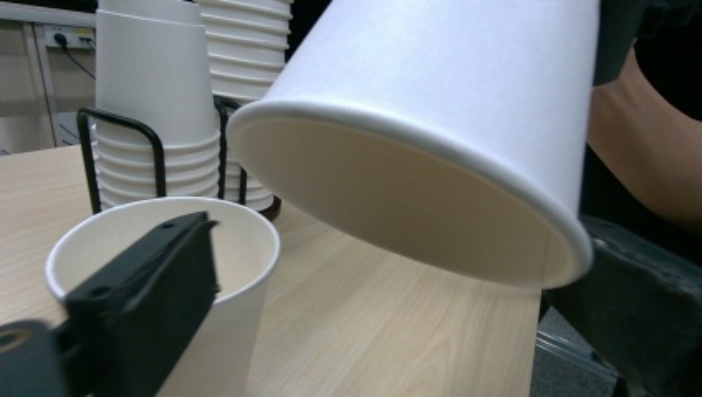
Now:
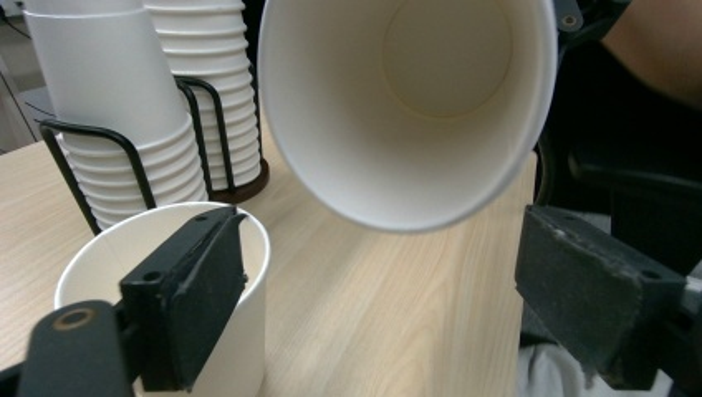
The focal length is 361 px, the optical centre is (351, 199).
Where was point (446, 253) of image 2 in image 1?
[451, 311]
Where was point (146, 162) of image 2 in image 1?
[168, 163]
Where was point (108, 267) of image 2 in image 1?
[109, 245]
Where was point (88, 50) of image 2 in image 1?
[144, 49]
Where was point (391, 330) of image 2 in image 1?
[386, 380]
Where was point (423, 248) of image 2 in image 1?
[427, 302]
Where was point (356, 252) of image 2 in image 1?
[358, 294]
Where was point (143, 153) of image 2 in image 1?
[168, 152]
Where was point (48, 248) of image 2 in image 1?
[46, 241]
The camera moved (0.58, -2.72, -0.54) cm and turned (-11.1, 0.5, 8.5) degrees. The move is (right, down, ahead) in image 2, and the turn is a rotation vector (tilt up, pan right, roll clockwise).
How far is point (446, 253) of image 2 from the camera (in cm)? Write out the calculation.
Match in image 1: (451, 311)
Lens distortion: small
With the camera's turn undone = (451, 311) rotated by (11.1, -0.5, -8.5) degrees = (454, 223)
Shift in y = 223 - 253 = -30 px
Pixels from centre = 223 - 199 = 24 px
Depth = (focal length * move down - pixels from centre * move ahead) / shift = (361 * (-2.72) - 24 * (-0.54)) / (-30) = (-981.92 - (-12.96)) / (-30) = -968.96 / (-30) = 32.3 cm
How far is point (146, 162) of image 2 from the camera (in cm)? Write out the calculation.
Match in image 1: (168, 163)
Lens distortion: small
With the camera's turn undone = (168, 163) rotated by (11.1, -0.5, -8.5) degrees = (149, 119)
Shift in y = 119 - 162 = -43 px
Pixels from centre = 119 - 199 = -80 px
Depth = (focal length * move down - pixels from centre * move ahead) / shift = (361 * (-2.72) - (-80) * (-0.54)) / (-43) = (-981.92 - 43.2) / (-43) = -1025.12 / (-43) = 23.8 cm
